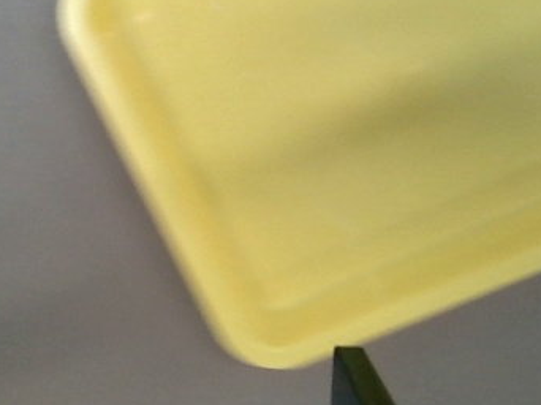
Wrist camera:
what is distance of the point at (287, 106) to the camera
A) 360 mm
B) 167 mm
A)
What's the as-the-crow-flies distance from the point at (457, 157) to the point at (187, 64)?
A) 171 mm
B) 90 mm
A)
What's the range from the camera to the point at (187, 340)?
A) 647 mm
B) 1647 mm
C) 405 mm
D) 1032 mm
C)
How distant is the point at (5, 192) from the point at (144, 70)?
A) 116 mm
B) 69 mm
A)
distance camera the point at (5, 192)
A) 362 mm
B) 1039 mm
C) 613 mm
A)
